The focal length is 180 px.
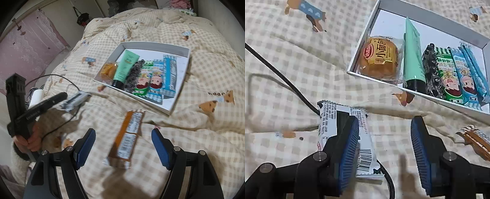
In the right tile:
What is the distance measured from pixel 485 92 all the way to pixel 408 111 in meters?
0.160

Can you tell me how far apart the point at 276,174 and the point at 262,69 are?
0.158 meters

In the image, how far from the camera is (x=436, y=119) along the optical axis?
22.7cm

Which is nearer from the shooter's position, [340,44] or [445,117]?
[445,117]

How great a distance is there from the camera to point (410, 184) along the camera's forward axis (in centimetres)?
15.5

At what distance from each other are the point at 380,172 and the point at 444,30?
321 millimetres

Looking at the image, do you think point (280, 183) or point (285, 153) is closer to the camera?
point (280, 183)

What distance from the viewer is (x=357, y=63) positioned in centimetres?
25.8

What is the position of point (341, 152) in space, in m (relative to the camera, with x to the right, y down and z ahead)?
(-0.013, 0.025, 0.085)

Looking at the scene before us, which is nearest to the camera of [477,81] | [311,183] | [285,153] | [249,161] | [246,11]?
[311,183]

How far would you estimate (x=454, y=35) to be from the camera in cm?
34.2

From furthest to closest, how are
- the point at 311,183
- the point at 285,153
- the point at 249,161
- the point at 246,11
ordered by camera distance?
the point at 246,11 > the point at 285,153 > the point at 249,161 > the point at 311,183

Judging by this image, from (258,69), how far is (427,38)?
0.967 ft

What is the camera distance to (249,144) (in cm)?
12.7

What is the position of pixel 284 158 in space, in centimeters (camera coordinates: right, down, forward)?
(-6.7, 4.9, 13.3)

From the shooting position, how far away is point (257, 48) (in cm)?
19.2

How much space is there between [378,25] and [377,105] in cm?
18.2

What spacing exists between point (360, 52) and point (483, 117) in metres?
0.220

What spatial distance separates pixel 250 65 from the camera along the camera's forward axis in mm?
183

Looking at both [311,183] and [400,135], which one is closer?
[311,183]

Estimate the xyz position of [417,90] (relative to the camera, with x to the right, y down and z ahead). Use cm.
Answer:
(6.9, -1.2, 24.8)

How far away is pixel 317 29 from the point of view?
0.815 feet

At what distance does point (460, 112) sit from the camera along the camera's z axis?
249 millimetres
